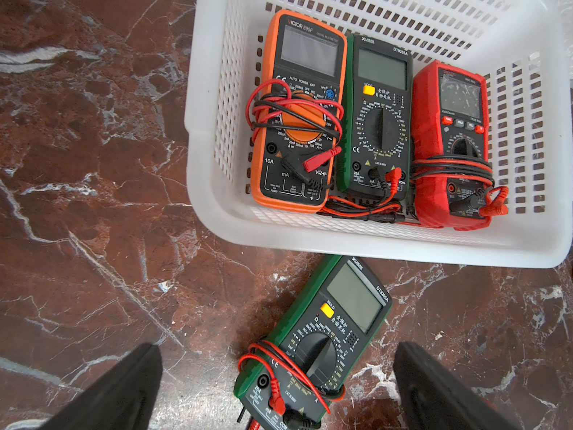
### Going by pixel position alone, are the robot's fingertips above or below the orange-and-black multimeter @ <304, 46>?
Below

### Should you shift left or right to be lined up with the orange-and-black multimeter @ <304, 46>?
Right

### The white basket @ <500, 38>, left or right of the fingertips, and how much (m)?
Right by 0.256m

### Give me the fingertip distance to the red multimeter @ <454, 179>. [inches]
10.3in

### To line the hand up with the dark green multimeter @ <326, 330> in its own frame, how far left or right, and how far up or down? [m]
Right by 0.047m, down by 0.108m

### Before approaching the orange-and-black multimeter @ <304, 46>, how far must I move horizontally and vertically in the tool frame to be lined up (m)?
Right by 0.026m, up by 0.119m

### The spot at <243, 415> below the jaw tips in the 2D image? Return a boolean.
True

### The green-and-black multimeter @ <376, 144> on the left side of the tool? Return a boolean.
False

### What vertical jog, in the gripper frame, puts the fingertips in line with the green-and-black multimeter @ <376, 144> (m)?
Up by 0.035m

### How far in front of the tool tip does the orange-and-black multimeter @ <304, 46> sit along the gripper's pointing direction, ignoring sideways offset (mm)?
215mm

